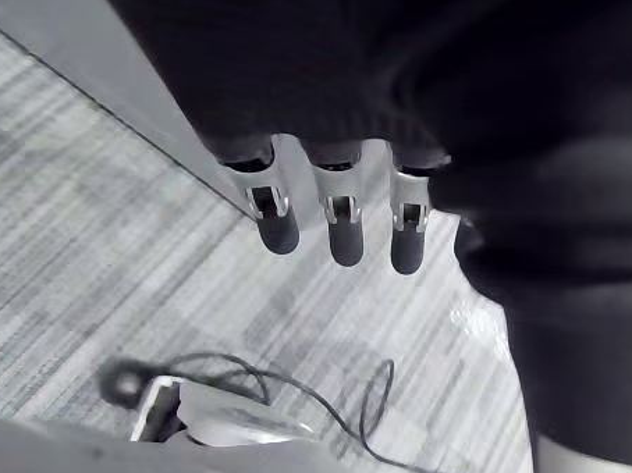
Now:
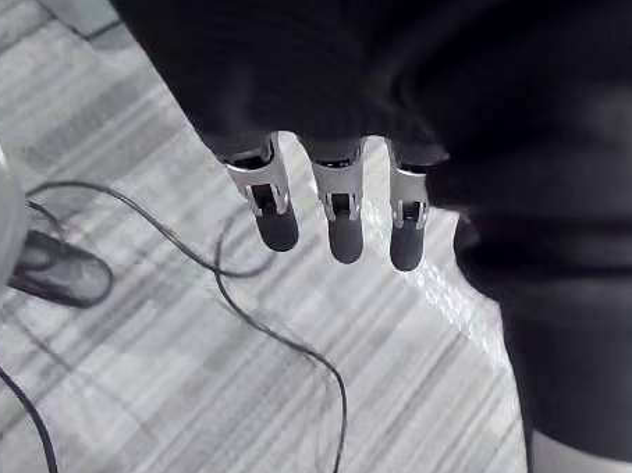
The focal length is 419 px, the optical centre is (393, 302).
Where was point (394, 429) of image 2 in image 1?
out of view
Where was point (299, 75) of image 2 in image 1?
on the gripper
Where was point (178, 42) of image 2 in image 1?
on the gripper
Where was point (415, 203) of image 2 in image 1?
on the gripper
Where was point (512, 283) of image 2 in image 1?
on the gripper
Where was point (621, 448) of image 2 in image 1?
on the gripper
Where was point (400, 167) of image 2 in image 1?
on the gripper
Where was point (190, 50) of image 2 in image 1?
on the gripper
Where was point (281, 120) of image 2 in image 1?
on the gripper
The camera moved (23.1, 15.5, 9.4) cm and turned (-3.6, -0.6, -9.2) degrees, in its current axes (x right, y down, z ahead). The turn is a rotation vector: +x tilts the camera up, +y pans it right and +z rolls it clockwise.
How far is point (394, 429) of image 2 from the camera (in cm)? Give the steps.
Match in image 1: out of view, so can't triangulate
Depth ≈ 68.8 cm
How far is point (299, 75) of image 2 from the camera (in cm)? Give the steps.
Match in image 1: it moves with the camera, so can't triangulate
Depth ≈ 7.1 cm
